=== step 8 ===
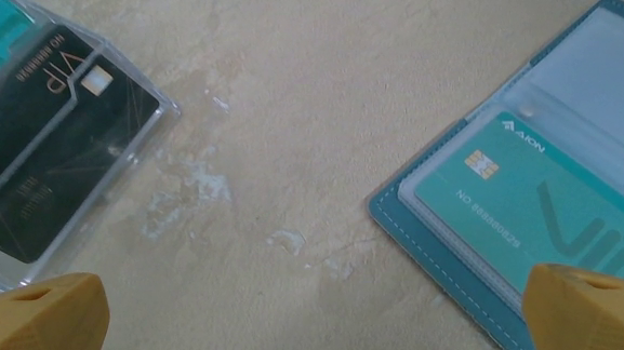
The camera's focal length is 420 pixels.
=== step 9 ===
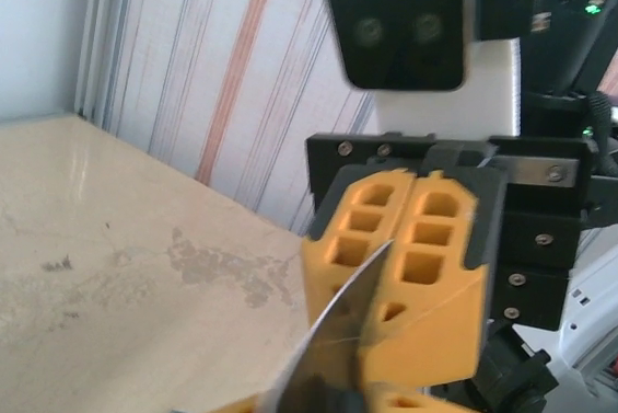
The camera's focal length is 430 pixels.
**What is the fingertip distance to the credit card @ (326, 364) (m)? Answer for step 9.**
0.010m

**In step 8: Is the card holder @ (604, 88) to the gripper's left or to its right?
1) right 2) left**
1

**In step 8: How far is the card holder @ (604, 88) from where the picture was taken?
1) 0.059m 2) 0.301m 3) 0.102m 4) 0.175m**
4

